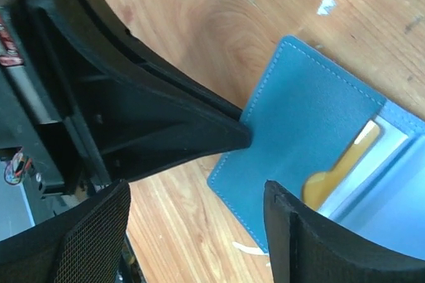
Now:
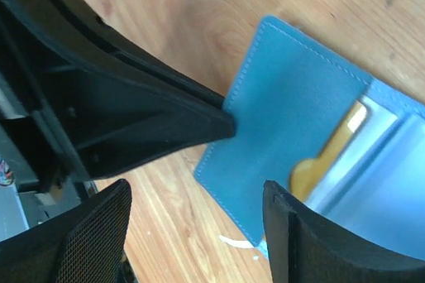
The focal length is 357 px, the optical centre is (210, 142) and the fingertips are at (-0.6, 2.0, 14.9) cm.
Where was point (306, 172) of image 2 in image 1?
[319, 184]
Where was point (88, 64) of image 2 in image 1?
[120, 75]
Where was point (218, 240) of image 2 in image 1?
[231, 246]
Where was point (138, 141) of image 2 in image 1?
[158, 149]
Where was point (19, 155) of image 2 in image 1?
[48, 157]
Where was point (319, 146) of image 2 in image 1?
[332, 160]
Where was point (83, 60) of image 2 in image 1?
[116, 71]
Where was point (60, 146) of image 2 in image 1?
[86, 151]
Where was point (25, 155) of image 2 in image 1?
[54, 158]
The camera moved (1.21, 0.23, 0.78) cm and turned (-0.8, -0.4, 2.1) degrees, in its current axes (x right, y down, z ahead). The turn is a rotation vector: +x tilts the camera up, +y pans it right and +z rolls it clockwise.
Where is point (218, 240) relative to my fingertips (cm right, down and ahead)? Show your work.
In image 1: (231, 246)
Lens distortion: small
Corrected for the turn = (231, 246) rotated by (0.8, 0.4, -2.1) degrees = (237, 240)
Parallax in x = 237 - 218 = 19 px
Pixels from centre = 237 - 210 = 27 px
Depth = (focal length × move right - pixels from centre × move ahead) / parallax = (357 × 1.21 - 27 × 0.78) / 19 = (431.97 - 21.06) / 19 = 410.91 / 19 = 21.6 cm
Right of the camera = (x - centre x) × depth / focal length = (218 - 210) × 21.6 / 357 = 0.5 cm
Down from the camera = (y - centre y) × depth / focal length = (240 - 142) × 21.6 / 357 = 5.9 cm
From the fingertips = (right, down, depth) - fingertips = (0.5, 5.9, 21.6) - (-0.6, 2.0, 14.9) = (1.1, 3.9, 6.7) cm
If I closed now, would that point be between the fingertips? no
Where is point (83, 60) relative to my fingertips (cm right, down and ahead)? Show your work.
In image 1: (116, 71)
Lens distortion: small
Corrected for the turn = (116, 71) rotated by (0.8, 0.4, -2.1) degrees = (116, 69)
Parallax in x = 116 - 83 = 33 px
Pixels from centre = 116 - 210 = -94 px
Depth = (focal length × move right - pixels from centre × move ahead) / parallax = (357 × 1.21 - (-94) × 0.78) / 33 = (431.97 - (-73.32)) / 33 = 505.29 / 33 = 15.3 cm
Right of the camera = (x - centre x) × depth / focal length = (83 - 210) × 15.3 / 357 = -5.4 cm
Down from the camera = (y - centre y) × depth / focal length = (60 - 142) × 15.3 / 357 = -3.5 cm
From the fingertips = (right, down, depth) - fingertips = (-5.4, -3.5, 15.3) - (-0.6, 2.0, 14.9) = (-4.8, -5.5, 0.4) cm
If I closed now, would that point be between the fingertips? no
